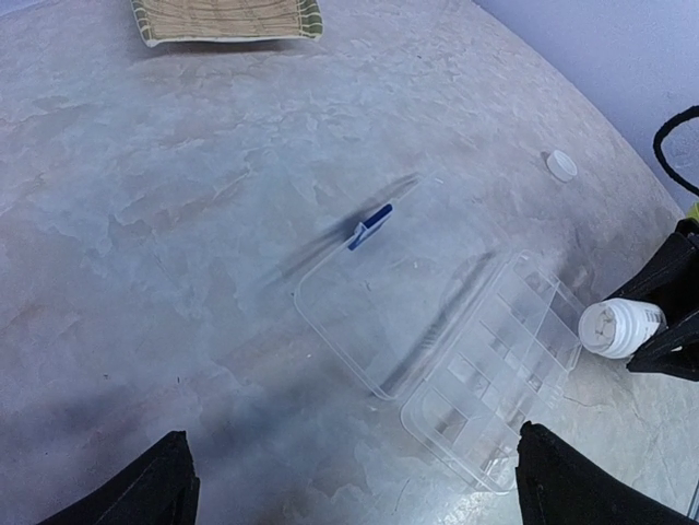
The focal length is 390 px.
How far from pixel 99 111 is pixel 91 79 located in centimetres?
4.0

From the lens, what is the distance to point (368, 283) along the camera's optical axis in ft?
0.620

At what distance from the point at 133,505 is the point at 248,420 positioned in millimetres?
79

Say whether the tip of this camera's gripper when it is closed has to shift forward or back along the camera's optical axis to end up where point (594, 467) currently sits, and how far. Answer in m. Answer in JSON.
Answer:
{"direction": "back", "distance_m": 0.029}

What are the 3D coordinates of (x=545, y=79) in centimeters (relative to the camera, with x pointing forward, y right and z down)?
(45.7, 27.6, -26.0)

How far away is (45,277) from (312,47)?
265mm

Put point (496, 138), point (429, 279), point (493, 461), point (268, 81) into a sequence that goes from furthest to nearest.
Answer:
1. point (496, 138)
2. point (268, 81)
3. point (429, 279)
4. point (493, 461)

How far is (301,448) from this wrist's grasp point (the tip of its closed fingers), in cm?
5.5

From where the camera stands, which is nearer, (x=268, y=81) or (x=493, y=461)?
(x=493, y=461)

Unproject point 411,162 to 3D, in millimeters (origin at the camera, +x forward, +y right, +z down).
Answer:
(248, 40, -67)

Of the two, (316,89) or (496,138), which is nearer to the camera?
(316,89)

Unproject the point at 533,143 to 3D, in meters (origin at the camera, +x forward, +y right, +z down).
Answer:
(0.329, 0.174, -0.114)

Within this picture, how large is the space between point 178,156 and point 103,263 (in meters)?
0.074

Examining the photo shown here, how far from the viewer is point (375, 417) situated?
0.156 m

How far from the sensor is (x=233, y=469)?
0.128m

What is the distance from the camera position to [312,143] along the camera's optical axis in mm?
228

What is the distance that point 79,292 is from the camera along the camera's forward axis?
0.139 meters

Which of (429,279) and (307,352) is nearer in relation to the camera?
(307,352)

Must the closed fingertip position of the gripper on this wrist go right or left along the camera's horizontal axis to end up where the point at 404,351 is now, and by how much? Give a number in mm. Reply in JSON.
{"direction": "right", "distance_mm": 24}

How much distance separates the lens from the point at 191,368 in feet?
0.466

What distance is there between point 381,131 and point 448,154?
0.052 m

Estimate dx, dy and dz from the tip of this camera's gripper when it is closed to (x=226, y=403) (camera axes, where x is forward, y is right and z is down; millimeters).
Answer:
(46, -50, 4)

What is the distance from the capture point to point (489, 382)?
7.18 inches

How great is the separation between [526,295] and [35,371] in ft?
0.856

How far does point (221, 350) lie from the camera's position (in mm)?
150

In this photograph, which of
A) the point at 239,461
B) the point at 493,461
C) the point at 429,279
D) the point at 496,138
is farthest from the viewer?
the point at 496,138

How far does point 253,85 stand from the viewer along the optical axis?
0.241 metres
